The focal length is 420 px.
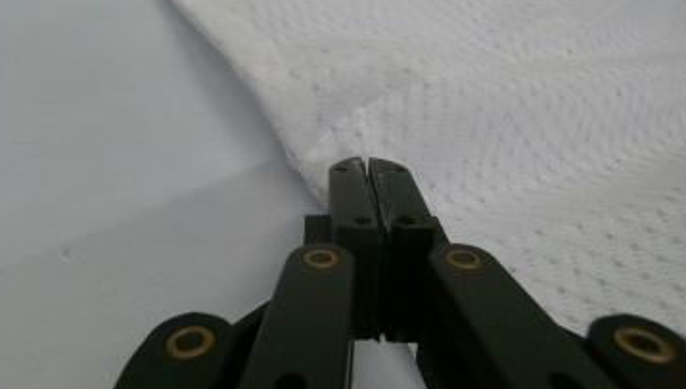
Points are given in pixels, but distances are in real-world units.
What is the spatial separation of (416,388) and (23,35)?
0.143 metres

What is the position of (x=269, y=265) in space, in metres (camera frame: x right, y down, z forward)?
(-0.021, 0.020, 0.116)

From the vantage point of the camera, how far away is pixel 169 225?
0.357 feet

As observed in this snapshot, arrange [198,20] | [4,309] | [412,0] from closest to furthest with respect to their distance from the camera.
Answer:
1. [4,309]
2. [198,20]
3. [412,0]

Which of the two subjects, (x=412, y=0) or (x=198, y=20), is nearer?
(x=198, y=20)

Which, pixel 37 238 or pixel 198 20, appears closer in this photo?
pixel 37 238

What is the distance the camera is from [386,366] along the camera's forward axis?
10.3cm

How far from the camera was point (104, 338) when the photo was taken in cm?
9.6

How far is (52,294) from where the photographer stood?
9.5 centimetres

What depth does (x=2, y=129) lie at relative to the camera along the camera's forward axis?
0.102 metres

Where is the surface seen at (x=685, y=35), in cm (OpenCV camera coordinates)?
(17.1, -8.0, 21.4)

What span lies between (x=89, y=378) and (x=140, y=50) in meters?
0.090

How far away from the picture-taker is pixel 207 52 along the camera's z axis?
0.119 meters

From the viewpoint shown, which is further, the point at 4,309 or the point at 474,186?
the point at 474,186

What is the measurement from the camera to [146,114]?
116mm

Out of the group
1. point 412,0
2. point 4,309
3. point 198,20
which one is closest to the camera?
point 4,309

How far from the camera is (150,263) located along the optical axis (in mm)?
104

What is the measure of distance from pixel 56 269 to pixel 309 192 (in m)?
0.065

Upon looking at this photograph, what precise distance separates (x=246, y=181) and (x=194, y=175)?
1.5 centimetres

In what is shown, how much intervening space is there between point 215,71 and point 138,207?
46 mm

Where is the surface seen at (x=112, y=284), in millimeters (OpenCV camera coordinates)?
(-57, 22, 100)

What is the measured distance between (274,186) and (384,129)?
4.3 centimetres

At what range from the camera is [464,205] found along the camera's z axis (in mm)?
142
